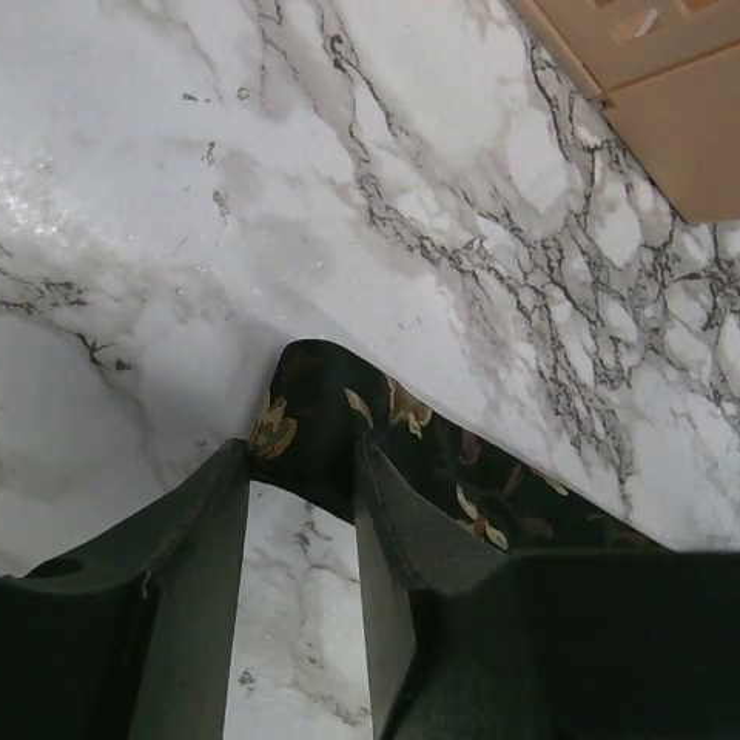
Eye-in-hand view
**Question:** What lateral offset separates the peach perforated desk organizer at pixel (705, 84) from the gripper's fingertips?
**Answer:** 4.5 in to the right

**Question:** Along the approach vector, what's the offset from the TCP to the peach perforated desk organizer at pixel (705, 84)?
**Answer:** 3.7 in

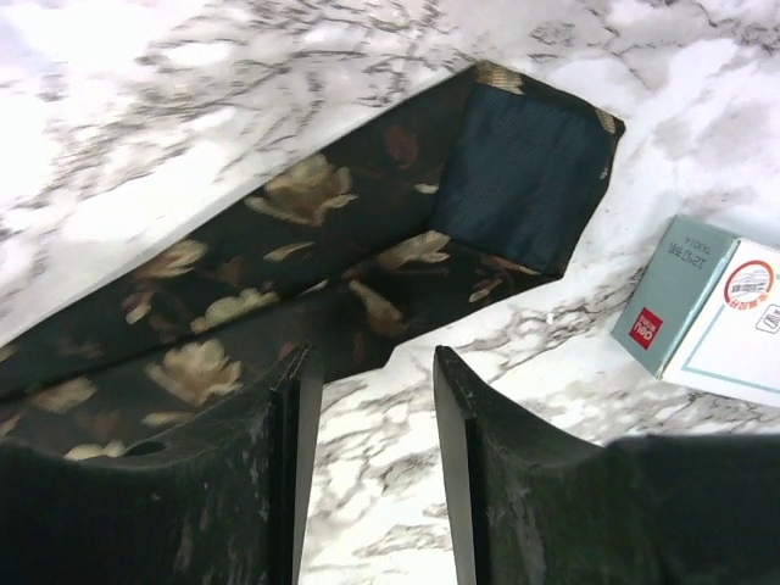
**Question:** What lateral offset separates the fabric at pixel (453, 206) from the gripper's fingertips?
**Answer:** 1.0 in to the right

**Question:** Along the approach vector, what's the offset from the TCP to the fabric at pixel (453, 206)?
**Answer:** 1.7 in

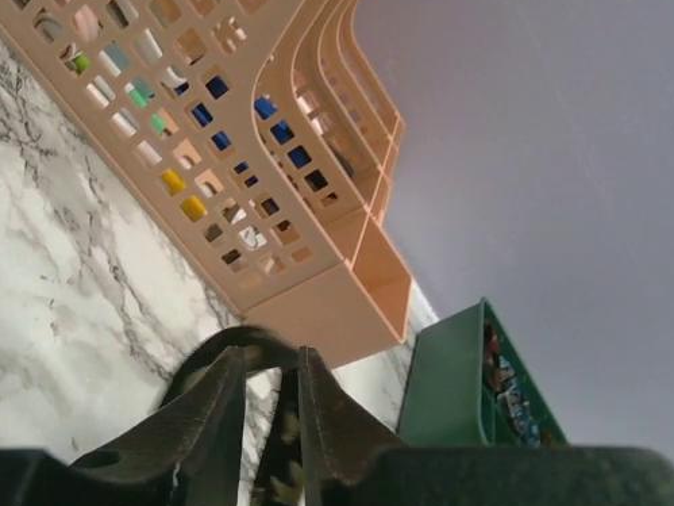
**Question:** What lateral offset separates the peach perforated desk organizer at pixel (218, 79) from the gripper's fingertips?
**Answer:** 1.3 in to the left

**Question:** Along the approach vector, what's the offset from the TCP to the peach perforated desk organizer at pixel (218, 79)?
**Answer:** 7.2 in

